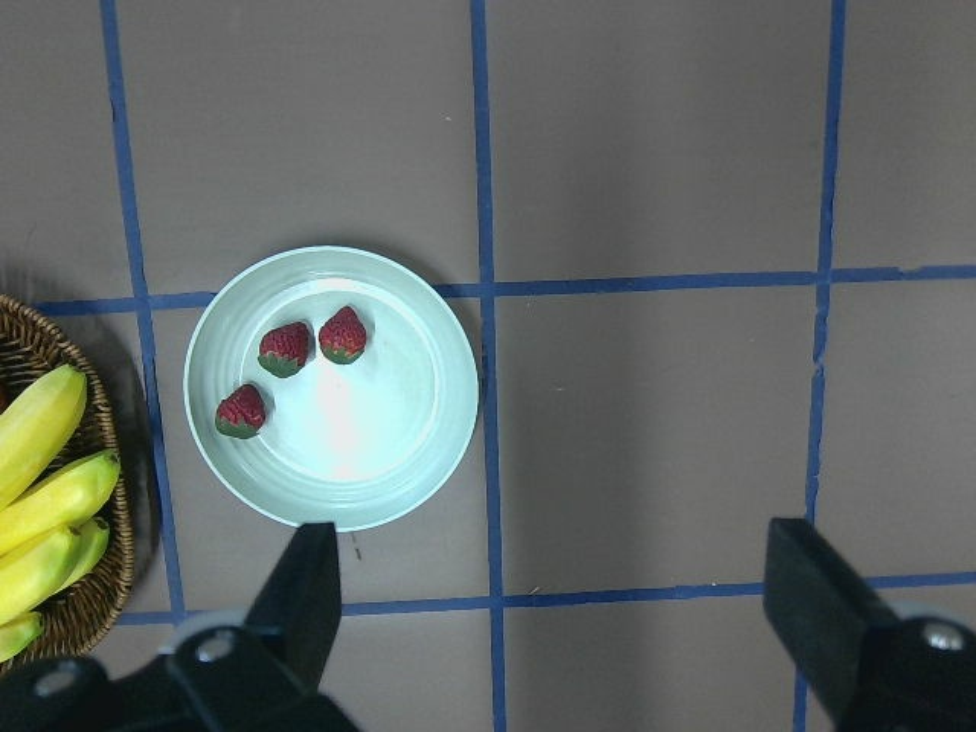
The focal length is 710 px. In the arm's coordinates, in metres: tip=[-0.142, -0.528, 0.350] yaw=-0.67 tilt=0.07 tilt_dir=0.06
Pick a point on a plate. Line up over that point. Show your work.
Plate: at (403, 414)
Where the gripper would land: (501, 340)
Offset right in the image ≈ -0.071 m
Offset up in the image ≈ -0.050 m
Image right, in the arm's axes = (cos(yaw), sin(yaw)) = (cos(-0.67), sin(-0.67)) = (0.784, -0.621)
Image up, in the arm's axes = (-sin(yaw), cos(yaw)) = (0.621, 0.784)
Move = offset right * image right + offset up * image up = -0.071 * (0.784, -0.621) + (-0.050) * (0.621, 0.784) = (-0.087, 0.005) m
Target = tip + move = (-0.142, -0.528) + (-0.087, 0.005) = (-0.229, -0.523) m
Length of the move = sqrt((-0.087)^2 + 0.005^2) = 0.087 m
Lined up already (within 0.02 m)? 0.087 >= 0.02, so no
